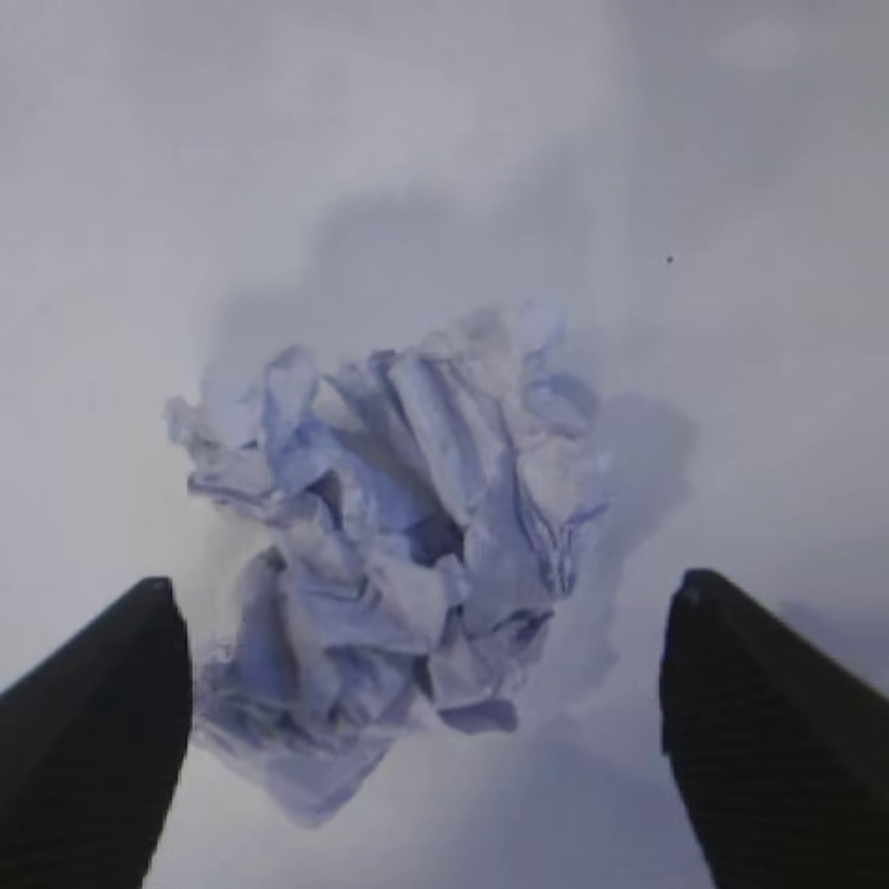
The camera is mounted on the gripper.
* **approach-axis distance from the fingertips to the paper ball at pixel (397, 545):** 0.2 in.
